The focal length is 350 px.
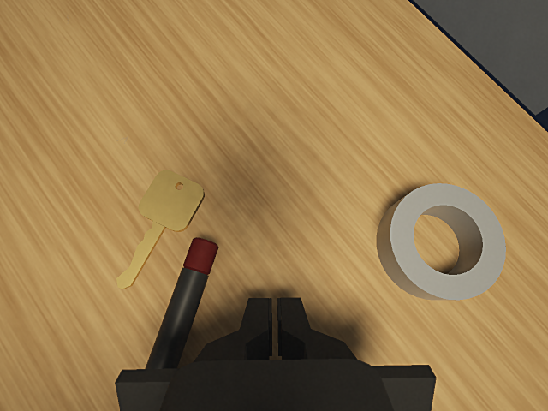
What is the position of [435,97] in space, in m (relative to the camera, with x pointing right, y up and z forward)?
(0.092, 0.062, 0.199)

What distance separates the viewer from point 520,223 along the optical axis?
182mm

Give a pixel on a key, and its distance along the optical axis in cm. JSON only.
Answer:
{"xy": [163, 216], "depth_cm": 16.9}

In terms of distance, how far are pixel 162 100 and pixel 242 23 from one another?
6.8 centimetres

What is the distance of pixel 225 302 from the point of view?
0.535ft

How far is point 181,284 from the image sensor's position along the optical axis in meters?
0.153

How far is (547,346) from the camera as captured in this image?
0.166 metres

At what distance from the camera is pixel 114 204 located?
173 mm

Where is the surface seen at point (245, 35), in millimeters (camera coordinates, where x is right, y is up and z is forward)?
(-17, 100, 204)

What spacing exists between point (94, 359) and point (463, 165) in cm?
20.6

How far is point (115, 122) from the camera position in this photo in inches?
7.27

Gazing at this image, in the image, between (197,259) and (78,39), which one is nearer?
(197,259)

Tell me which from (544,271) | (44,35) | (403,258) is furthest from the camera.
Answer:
(44,35)

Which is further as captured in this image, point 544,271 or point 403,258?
point 544,271

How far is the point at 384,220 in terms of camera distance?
0.170m

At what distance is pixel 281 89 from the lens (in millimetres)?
195

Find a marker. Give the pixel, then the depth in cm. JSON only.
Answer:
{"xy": [182, 306], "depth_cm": 15.0}

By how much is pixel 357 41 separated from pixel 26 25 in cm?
19.0

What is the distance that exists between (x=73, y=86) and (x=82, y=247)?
9.0 cm
